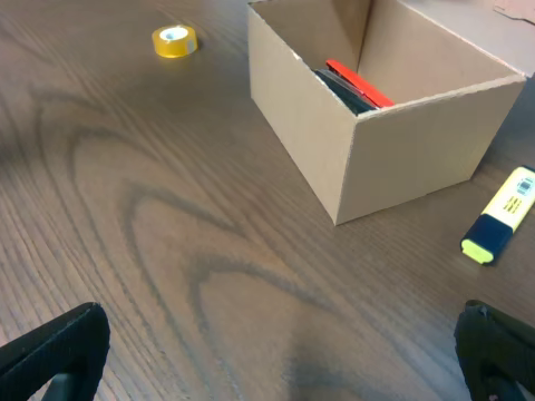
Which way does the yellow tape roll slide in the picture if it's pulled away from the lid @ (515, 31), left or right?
Left.
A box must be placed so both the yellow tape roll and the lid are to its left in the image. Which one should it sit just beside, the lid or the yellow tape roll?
The lid.
